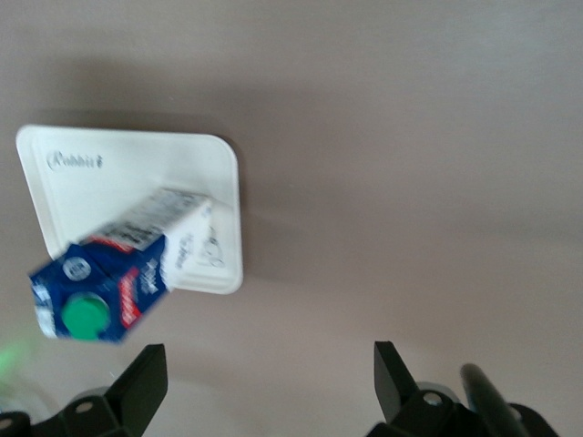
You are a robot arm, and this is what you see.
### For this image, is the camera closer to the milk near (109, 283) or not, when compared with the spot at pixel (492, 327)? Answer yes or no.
yes

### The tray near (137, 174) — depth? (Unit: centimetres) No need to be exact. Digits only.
45

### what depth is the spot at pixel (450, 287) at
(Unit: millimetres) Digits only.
429

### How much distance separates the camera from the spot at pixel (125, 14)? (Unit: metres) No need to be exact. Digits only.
0.38

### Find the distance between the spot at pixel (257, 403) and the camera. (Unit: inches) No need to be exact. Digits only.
23

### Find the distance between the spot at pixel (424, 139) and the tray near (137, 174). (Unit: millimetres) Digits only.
349

